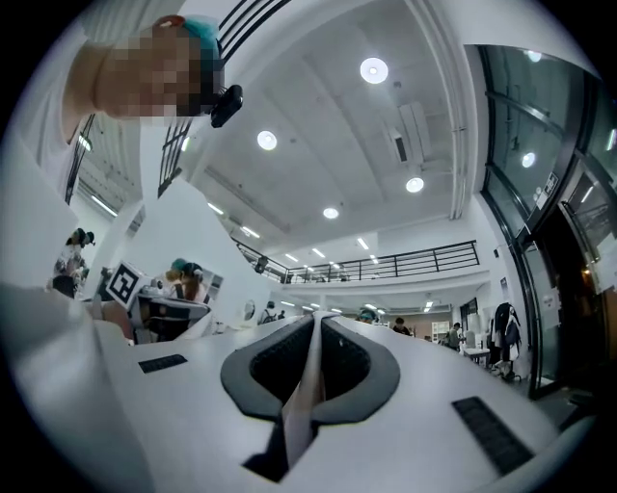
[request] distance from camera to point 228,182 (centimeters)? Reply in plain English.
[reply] Point 228,182 lies at roughly 577.6 cm from the camera.
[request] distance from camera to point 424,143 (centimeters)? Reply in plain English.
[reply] Point 424,143 lies at roughly 265.7 cm from the camera.
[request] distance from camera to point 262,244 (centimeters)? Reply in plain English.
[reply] Point 262,244 lies at roughly 964.9 cm from the camera.
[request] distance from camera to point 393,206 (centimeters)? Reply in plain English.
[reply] Point 393,206 lies at roughly 508.0 cm from the camera.
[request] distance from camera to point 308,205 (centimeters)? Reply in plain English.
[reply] Point 308,205 lies at roughly 643.6 cm from the camera.
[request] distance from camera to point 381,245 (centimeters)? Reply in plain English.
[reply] Point 381,245 lies at roughly 520.4 cm from the camera.
